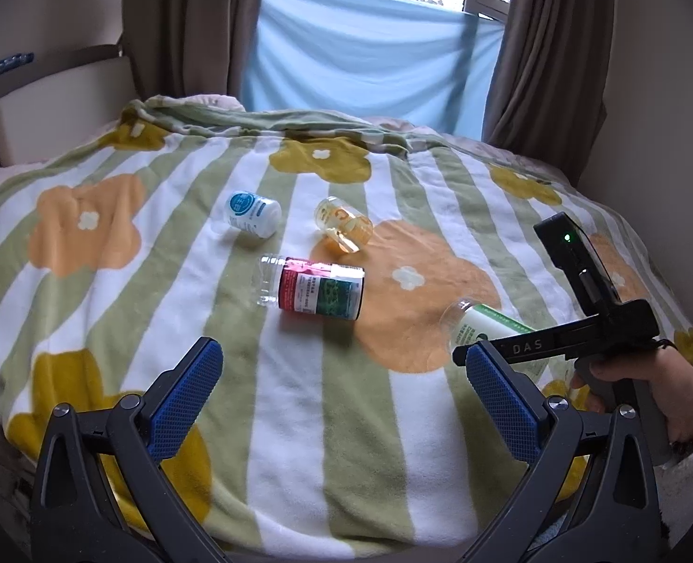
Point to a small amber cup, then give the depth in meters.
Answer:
(343, 225), 0.409 meters

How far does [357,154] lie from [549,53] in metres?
1.00

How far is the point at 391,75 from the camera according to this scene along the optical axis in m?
0.98

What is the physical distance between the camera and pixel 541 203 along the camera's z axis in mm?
606

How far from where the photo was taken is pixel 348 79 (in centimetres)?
99.2

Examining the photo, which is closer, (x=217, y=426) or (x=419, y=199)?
(x=217, y=426)

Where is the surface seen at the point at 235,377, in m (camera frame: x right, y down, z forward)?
(-0.110, 0.098, 0.265)

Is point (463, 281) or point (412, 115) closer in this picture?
point (463, 281)

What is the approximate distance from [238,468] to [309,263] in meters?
0.23

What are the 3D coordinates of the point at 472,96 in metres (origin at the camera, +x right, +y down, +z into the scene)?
(0.582, -0.831, 1.035)

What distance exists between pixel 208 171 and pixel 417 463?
609 millimetres

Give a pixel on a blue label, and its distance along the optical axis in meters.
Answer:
[241,203], 0.402 meters

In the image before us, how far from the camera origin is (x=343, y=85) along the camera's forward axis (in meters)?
1.01

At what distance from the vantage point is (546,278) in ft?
1.46

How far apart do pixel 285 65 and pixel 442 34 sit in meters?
0.69

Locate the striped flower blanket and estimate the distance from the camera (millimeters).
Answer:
[299,418], 251 millimeters

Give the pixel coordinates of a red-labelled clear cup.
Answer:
[320, 289]

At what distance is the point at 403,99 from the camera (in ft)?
3.46

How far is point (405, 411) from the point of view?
0.873 ft

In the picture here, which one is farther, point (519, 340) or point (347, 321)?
point (347, 321)

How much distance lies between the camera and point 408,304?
14.63 inches
